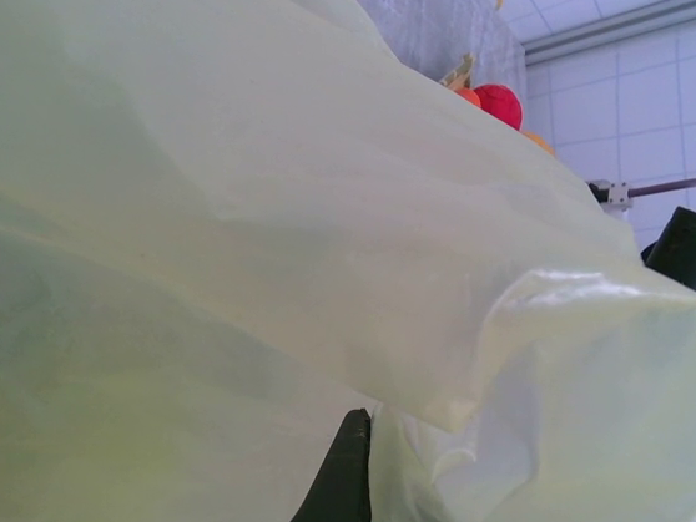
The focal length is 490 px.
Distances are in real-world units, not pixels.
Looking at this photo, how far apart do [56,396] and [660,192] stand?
0.760 meters

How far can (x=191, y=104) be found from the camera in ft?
0.694

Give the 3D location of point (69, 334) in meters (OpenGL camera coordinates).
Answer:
(-0.101, -0.027, -0.180)

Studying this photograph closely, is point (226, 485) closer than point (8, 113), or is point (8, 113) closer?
point (8, 113)

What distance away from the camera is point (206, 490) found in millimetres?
202

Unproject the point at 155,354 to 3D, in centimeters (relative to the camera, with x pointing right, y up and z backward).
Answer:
(-7.7, -3.8, -19.7)

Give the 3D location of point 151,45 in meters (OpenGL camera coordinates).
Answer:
(-0.084, 0.092, -0.211)

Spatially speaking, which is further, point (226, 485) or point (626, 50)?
point (626, 50)

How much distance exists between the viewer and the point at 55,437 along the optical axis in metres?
0.172

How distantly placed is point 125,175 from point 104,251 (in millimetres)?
31

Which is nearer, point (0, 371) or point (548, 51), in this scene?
point (0, 371)

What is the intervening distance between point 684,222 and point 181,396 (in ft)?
1.182

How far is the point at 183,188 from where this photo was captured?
0.199 meters

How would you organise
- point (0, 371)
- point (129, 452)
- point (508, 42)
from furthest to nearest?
1. point (508, 42)
2. point (129, 452)
3. point (0, 371)

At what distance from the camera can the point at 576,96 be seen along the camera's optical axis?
2.460ft

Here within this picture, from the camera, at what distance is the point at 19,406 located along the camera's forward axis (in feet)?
0.545

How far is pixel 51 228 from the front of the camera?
0.595 ft

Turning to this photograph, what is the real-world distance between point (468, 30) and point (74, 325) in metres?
0.520

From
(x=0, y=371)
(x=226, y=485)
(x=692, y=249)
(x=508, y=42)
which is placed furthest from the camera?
(x=508, y=42)

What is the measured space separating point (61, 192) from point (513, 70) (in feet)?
2.120

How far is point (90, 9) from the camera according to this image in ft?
0.656

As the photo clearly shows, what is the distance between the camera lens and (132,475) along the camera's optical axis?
18.5 centimetres

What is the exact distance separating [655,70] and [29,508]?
2.756ft
